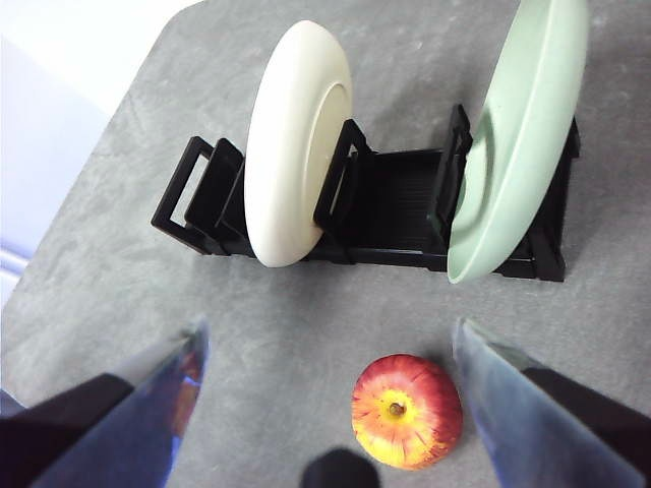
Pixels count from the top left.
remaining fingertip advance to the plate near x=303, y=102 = 20.3cm
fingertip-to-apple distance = 17.6cm
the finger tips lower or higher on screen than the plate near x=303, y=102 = lower
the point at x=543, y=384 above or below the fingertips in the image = below
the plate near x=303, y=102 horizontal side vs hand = left
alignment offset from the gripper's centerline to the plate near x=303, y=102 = left by 1.9cm, up by 4.9cm
